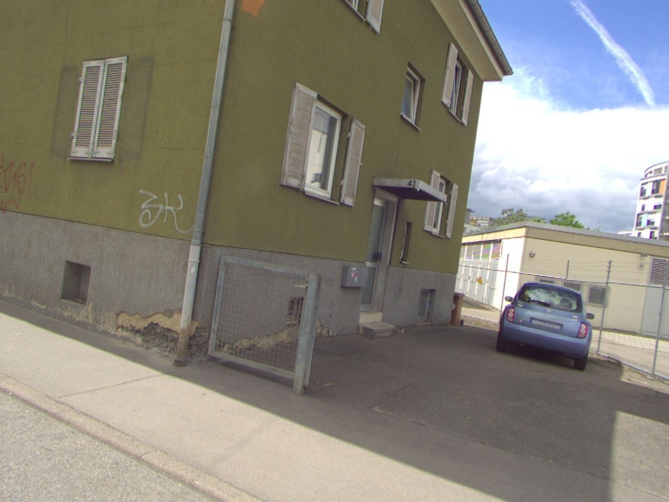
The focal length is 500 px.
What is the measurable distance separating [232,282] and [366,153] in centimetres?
368

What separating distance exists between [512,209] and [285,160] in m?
59.1

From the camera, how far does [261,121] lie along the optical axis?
235 inches

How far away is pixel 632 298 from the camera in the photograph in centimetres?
2279

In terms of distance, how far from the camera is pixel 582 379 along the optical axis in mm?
8717

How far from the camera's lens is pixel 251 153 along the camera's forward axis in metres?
5.87

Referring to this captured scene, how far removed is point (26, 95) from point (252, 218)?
4561 millimetres

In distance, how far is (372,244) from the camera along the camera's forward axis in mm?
9518

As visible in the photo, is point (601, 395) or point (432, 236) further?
point (432, 236)

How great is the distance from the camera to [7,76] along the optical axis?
7959mm

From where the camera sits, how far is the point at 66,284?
684cm

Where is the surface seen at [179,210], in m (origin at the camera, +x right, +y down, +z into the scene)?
(-1.80, -0.45, 5.76)

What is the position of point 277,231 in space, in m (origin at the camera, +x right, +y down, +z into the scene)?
(-0.74, -0.24, 6.47)

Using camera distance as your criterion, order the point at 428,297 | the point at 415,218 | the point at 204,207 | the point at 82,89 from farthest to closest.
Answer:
the point at 428,297, the point at 415,218, the point at 82,89, the point at 204,207

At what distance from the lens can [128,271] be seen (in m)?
6.16

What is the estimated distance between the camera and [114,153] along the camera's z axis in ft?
21.0

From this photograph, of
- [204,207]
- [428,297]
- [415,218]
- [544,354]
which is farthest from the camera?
[428,297]

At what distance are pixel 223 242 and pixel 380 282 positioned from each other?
4846 millimetres

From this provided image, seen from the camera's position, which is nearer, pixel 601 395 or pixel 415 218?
pixel 601 395

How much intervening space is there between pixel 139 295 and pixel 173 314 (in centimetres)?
62

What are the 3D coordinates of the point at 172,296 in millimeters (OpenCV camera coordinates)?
(-1887, 503, 5752)

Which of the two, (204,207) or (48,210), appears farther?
(48,210)

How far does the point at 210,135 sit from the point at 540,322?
7306 mm
